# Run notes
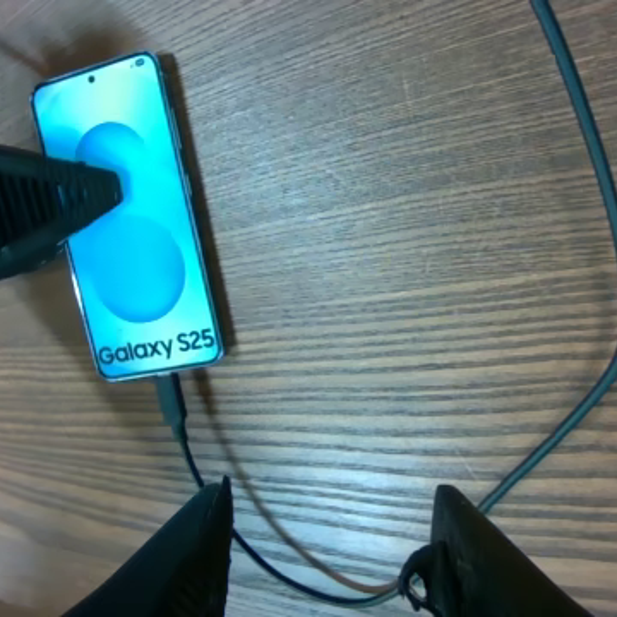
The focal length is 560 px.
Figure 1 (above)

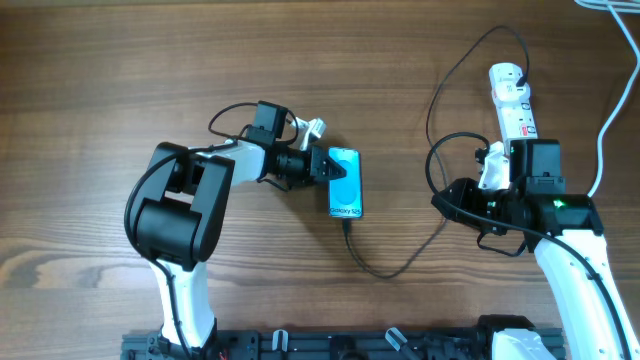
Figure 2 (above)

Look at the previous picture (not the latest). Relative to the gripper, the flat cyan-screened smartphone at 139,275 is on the left.
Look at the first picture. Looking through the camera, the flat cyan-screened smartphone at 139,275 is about 10 in away.
